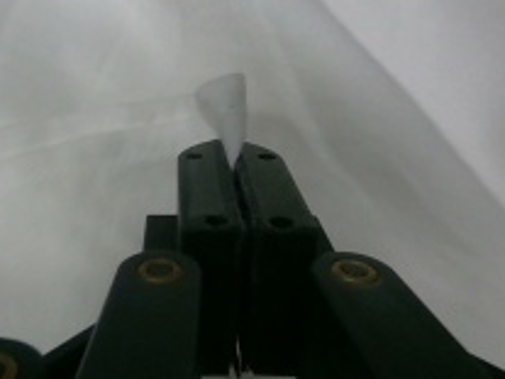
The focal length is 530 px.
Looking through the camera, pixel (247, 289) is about 0.08 metres away.
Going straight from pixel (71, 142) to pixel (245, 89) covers 0.06 metres.
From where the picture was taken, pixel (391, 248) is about 0.17 metres away.
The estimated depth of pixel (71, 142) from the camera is 0.17 metres.
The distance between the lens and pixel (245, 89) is 0.17 metres.
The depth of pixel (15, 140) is 0.17 metres.
